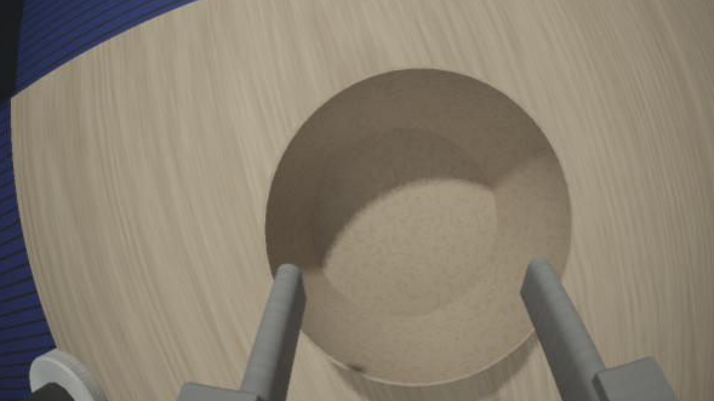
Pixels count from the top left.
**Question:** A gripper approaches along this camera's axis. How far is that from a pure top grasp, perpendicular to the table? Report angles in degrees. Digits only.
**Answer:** 4

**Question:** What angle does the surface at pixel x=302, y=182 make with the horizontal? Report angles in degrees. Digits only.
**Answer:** 71

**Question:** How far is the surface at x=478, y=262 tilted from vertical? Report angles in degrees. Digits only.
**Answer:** 90

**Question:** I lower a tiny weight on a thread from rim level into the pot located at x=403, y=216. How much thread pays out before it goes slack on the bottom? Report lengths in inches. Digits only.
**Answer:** 2.6

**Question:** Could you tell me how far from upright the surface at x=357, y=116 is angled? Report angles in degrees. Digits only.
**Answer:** 18

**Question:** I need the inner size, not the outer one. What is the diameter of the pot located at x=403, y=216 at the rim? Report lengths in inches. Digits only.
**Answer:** 6.5

